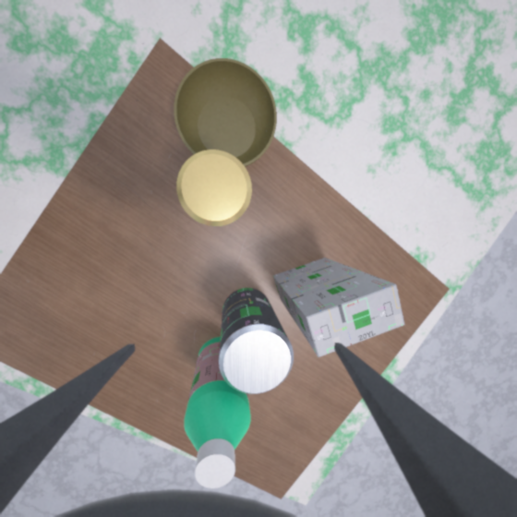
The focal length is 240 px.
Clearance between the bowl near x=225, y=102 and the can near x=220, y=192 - 0.7 cm
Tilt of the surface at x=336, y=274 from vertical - 0°
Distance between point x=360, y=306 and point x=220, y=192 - 13.7 cm
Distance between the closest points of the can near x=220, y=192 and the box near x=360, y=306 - 9.0 cm
